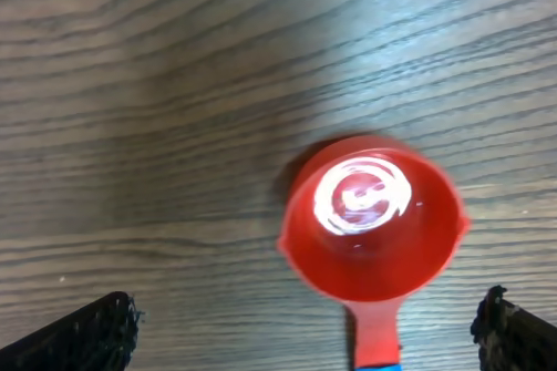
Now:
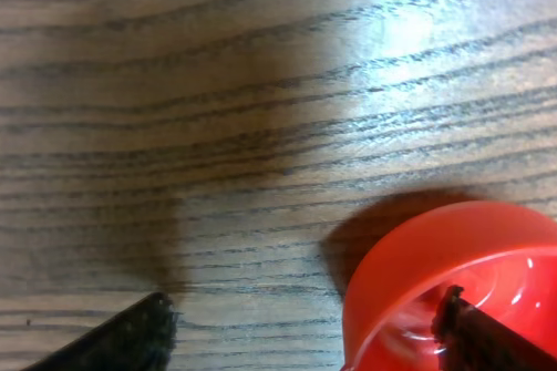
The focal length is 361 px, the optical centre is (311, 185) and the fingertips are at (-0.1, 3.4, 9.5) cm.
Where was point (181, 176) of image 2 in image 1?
[184, 144]
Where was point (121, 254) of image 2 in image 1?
[153, 197]
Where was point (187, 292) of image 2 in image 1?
[197, 222]
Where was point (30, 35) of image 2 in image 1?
[93, 70]
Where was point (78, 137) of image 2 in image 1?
[122, 126]
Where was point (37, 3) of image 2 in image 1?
[96, 52]
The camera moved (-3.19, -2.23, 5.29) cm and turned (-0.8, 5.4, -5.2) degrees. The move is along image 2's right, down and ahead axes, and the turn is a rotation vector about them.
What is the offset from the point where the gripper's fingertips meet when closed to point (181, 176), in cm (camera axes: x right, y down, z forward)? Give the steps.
Match in image 1: (184, 144)
Lens distortion: small
Corrected for the turn = (184, 144) rotated by (0.8, -5.4, 5.2) degrees = (149, 124)
Parallax in y = 124 - 176 = -52 px
Pixels from centre = 124 - 185 = -61 px
Depth = (focal length * move down - pixels from centre * move ahead) / parallax = (361 * (-2.23) - (-61) * 5.29) / (-52) = (-805.03 - (-322.69)) / (-52) = -482.34 / (-52) = 9.3 cm
Right of the camera = (x - centre x) * depth / focal length = (181 - 311) * 9.3 / 361 = -3.3 cm
Down from the camera = (y - centre y) * depth / focal length = (176 - 185) * 9.3 / 361 = -0.2 cm
Offset = (right, down, depth) - fingertips = (-3.3, -0.2, 9.3) - (-0.1, 3.4, 9.5) = (-3.2, -3.6, -0.2) cm
Between the fingers? no
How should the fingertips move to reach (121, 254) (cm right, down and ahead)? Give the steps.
Match in image 1: (153, 197)
Lens distortion: small
Corrected for the turn = (153, 197) rotated by (0.8, -5.4, 5.2) degrees = (110, 176)
Parallax in y = 176 - 254 = -78 px
Pixels from centre = 176 - 185 = -9 px
Depth = (focal length * move down - pixels from centre * move ahead) / parallax = (361 * (-2.23) - (-9) * 5.29) / (-78) = (-805.03 - (-47.61)) / (-78) = -757.42 / (-78) = 9.7 cm
Right of the camera = (x - centre x) * depth / focal length = (121 - 311) * 9.7 / 361 = -5.1 cm
Down from the camera = (y - centre y) * depth / focal length = (254 - 185) * 9.7 / 361 = 1.9 cm
Offset = (right, down, depth) - fingertips = (-5.1, 1.9, 9.7) - (-0.1, 3.4, 9.5) = (-5.0, -1.5, 0.2) cm
Between the fingers? no
